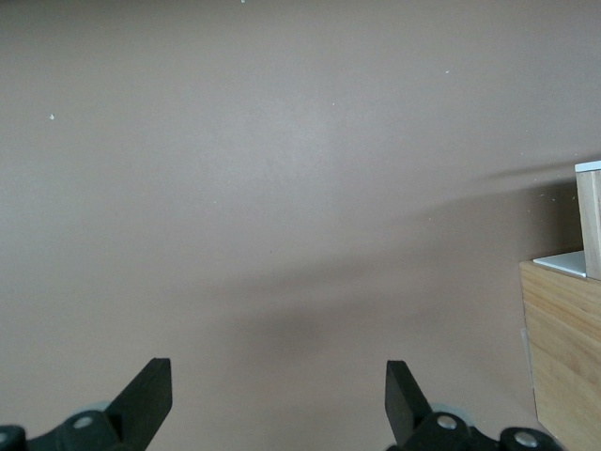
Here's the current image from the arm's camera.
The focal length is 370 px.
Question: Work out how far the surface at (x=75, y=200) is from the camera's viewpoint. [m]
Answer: 0.508 metres.

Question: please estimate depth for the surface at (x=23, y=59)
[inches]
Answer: 19.3 inches.

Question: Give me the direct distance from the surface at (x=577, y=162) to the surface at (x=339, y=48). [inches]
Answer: 14.8 inches.

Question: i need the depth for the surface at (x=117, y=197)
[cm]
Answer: 50.9 centimetres.

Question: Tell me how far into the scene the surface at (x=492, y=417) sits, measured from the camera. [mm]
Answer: 550 millimetres.

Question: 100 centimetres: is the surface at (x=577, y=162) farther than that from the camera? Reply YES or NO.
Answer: NO.

